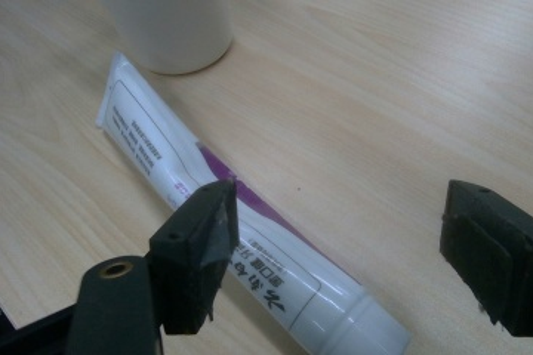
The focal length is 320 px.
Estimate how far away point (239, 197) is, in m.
0.140
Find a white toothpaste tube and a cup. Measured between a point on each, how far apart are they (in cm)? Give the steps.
White toothpaste tube: at (319, 302), depth: about 10.5 cm
Cup: at (173, 31), depth: about 18.0 cm
Difference across the image: about 14.7 cm
Depth difference = 18.0 - 10.5 = 7.5 cm
Total distance = sqrt(difference across the image^2 + depth difference^2) = sqrt(14.7^2 + 7.5^2) = 16.5 cm
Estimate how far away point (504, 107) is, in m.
0.193
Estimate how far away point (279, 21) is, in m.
0.247
